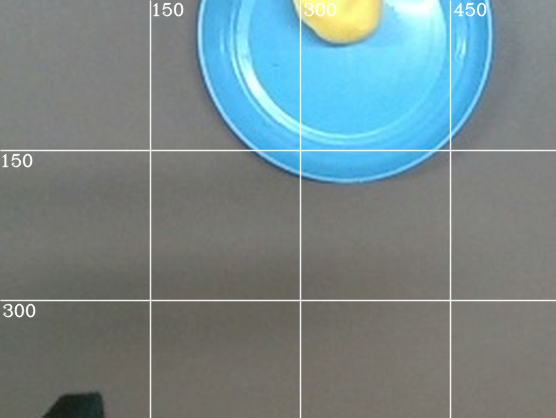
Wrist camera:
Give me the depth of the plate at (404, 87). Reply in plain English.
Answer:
In camera coordinates, the plate at (404, 87) has a depth of 0.567 m.
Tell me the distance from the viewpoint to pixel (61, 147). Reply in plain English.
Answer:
Pixel (61, 147) sits 0.616 m from the camera.
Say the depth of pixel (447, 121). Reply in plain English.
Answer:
The distance from the camera to pixel (447, 121) is 0.559 m.
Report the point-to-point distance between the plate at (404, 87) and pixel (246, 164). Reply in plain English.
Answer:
The distance of the plate at (404, 87) from pixel (246, 164) is about 0.124 m.
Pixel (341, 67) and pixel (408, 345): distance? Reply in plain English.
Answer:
The 3D distance between pixel (341, 67) and pixel (408, 345) comes to 0.205 m.
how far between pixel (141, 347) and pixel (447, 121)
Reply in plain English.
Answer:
In the real scene, pixel (141, 347) and pixel (447, 121) are separated by 0.273 m, point to point.
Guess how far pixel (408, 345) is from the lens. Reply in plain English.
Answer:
From where the picture was taken, pixel (408, 345) is about 0.609 m away.
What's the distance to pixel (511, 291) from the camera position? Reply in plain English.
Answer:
Pixel (511, 291) lies at roughly 0.590 m from the camera.
